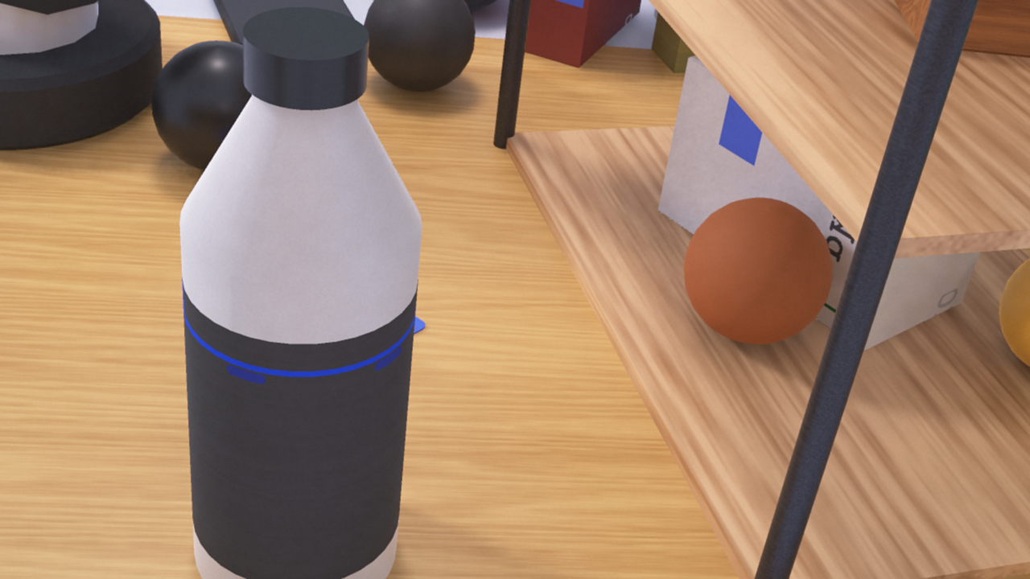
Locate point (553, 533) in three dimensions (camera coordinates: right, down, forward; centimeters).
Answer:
(1.3, 8.0, 43.3)

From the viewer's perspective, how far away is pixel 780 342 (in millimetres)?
524

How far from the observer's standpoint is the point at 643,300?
538 millimetres

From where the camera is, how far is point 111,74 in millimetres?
596

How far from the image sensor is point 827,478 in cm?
46.1

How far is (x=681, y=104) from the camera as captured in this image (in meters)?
0.56

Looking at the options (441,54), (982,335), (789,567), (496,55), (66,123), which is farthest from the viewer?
(496,55)

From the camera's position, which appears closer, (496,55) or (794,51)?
(794,51)

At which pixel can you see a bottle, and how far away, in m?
(298,317), 0.328 m

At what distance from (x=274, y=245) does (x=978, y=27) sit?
249 millimetres

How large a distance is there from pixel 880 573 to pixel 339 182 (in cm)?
22.4

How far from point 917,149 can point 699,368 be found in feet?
0.67

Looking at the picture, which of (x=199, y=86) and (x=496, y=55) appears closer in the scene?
(x=199, y=86)

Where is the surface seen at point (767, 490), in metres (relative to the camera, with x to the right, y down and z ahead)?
(0.086, 0.069, 0.452)

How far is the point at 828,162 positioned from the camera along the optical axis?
0.36 metres

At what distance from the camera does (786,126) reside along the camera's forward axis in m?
0.38

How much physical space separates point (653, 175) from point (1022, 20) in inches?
8.62

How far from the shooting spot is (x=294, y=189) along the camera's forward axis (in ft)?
1.05
